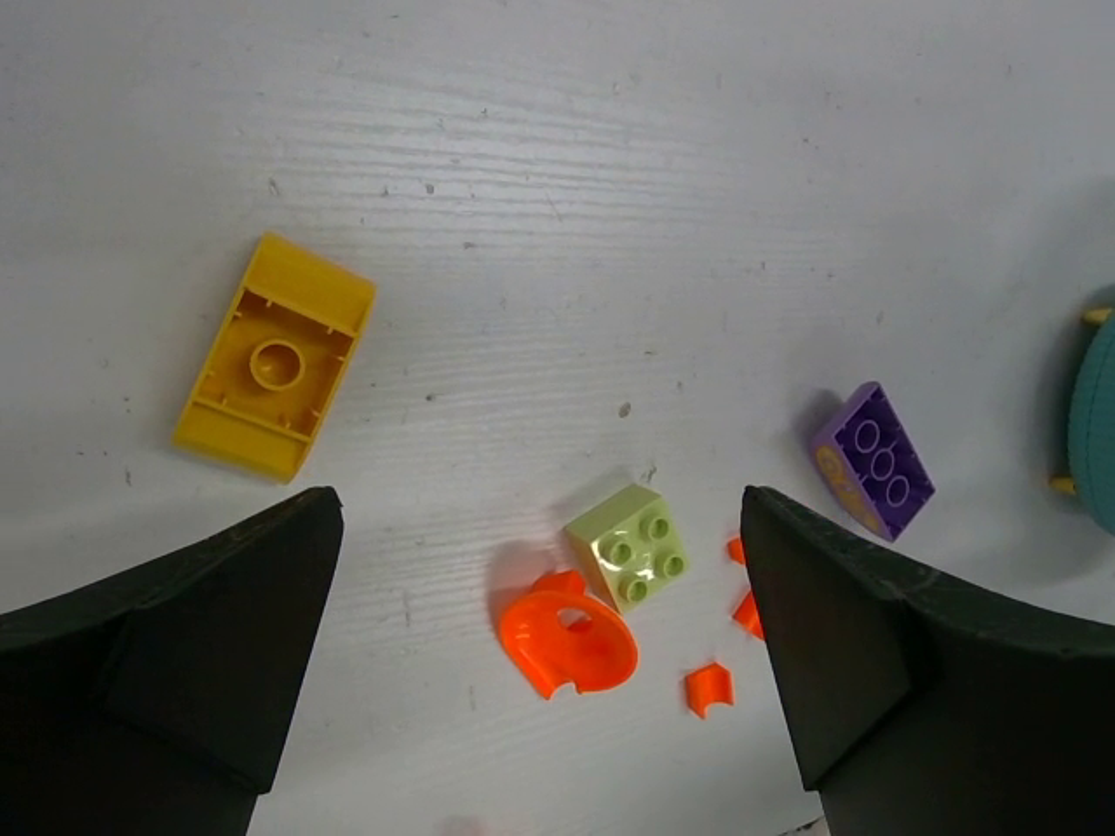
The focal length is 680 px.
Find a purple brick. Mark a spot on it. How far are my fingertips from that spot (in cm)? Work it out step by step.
Where the fingertips would meet: at (535, 502), depth ≈ 14.9 cm
Purple brick: at (864, 457), depth ≈ 27.3 cm
Forward = object depth - fingertip depth = 27.3 - 14.9 = 12.4 cm
Right of the fingertips ≈ 12.7 cm
Down from the fingertips ≈ -0.4 cm
Distance = √(forward² + right² + down²) = √(12.4² + 12.7² + (-0.4)²) = 17.8 cm
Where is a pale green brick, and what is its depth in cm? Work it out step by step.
Position in the image: (624, 540)
Edges: (603, 501), (658, 590)
Size in the image = √((658 - 603)² + (590 - 501)²) = 105 px
Real size ≈ 3.6 cm
Depth = focal length · real size / size in the image = 680 · 3.6 / 105 = 23.3 cm
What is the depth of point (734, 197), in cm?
24.9
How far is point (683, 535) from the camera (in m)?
0.263
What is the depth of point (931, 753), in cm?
7.4
